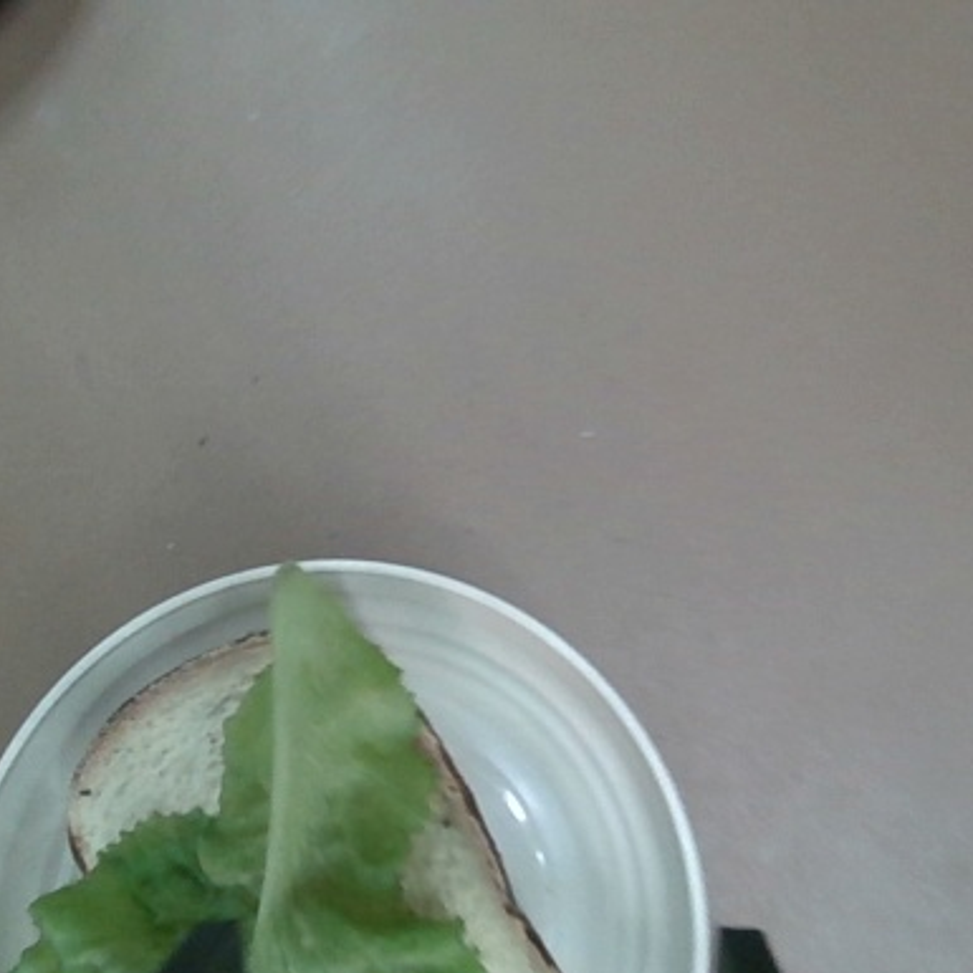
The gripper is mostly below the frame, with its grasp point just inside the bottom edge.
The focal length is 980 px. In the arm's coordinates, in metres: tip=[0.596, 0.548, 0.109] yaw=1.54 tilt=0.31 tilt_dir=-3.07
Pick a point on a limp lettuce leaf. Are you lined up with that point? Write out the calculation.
Limp lettuce leaf: pixel (332, 835)
Where the gripper would land: (521, 905)
Error right in the image ≈ -0.046 m
Error up in the image ≈ 0.020 m
Image right, in the arm's axes = (cos(yaw), sin(yaw)) = (cos(1.54), sin(1.54)) = (0.031, 1.000)
Image up, in the arm's axes = (-sin(yaw), cos(yaw)) = (-1.000, 0.031)
Move = error right × image right + error up × image up = -0.046 × (0.031, 1.000) + 0.020 × (-1.000, 0.031) = (-0.021, -0.045) m
Target = tip + move = (0.596, 0.548) + (-0.021, -0.045) = (0.575, 0.503) m
Length of the move = √((-0.021)² + (-0.045)²) = 0.050 m
Lined up (within 0.02 m)? 0.050 ≥ 0.02, so no
